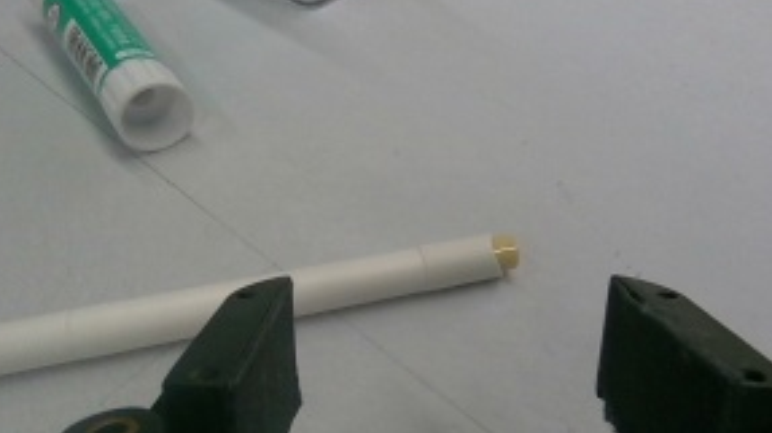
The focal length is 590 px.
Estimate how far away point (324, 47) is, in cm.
23.4
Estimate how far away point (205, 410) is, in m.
0.069
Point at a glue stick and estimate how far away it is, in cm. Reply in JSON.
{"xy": [135, 84], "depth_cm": 17.5}
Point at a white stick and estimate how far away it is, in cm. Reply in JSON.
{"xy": [106, 329], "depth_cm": 14.2}
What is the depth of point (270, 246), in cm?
17.4
